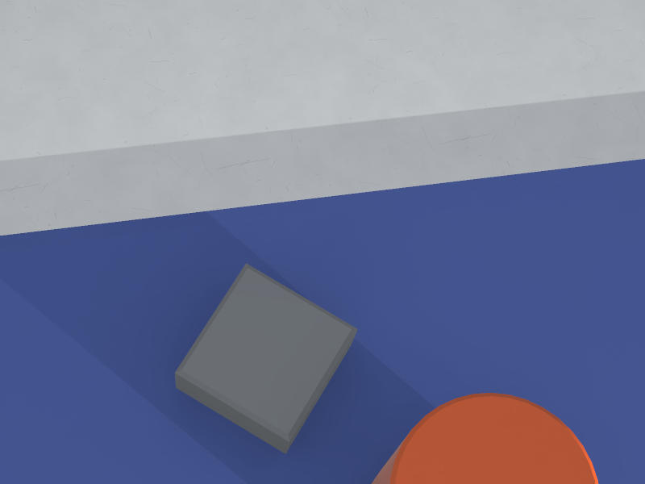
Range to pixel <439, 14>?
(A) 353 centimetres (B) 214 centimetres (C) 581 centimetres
B
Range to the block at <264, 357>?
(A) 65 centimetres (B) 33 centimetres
B
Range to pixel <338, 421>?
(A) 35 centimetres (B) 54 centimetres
A
